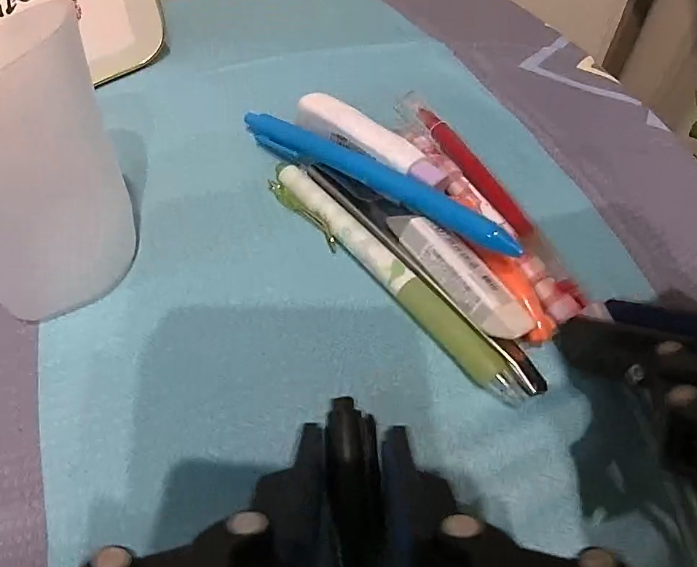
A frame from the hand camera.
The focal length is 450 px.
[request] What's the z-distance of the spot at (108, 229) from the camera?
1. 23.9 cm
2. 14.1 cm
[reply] 2
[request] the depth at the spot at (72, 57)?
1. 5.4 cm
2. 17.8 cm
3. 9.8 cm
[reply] 3
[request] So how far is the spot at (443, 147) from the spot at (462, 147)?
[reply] 0.9 cm
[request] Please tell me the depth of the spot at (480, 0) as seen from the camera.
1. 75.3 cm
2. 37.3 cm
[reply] 2
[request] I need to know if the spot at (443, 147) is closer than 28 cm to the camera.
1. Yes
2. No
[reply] 1
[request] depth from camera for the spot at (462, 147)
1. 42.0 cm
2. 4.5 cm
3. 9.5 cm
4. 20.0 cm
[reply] 4
